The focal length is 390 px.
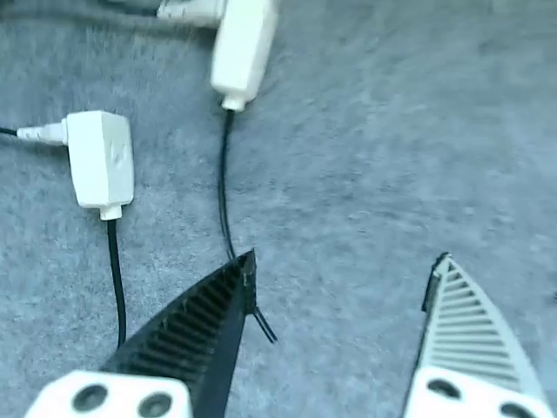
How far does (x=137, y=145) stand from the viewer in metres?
0.225

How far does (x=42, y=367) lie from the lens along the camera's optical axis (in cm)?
24.1

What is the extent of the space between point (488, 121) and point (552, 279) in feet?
0.286

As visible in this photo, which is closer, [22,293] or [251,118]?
[251,118]

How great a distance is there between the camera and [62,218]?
0.234 m

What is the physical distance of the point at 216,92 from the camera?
0.217 metres

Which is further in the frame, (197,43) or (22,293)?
(22,293)

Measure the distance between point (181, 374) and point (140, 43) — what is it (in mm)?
196

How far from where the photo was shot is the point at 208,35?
8.49 inches

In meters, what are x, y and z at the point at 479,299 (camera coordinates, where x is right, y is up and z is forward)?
(0.052, -0.023, 0.103)

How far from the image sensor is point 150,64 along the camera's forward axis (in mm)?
221

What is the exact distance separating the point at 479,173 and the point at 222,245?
0.142 meters

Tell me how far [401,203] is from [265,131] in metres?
0.082

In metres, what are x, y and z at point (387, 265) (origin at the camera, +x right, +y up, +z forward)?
(0.059, -0.030, 0.211)

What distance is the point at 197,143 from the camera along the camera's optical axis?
0.221m

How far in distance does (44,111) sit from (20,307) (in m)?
0.120

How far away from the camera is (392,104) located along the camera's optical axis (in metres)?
0.205

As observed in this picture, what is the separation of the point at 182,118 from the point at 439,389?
0.189m

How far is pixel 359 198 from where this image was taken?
8.30 inches

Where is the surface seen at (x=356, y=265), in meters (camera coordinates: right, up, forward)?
(0.043, -0.030, 0.213)

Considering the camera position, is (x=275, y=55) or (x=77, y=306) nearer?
(x=275, y=55)
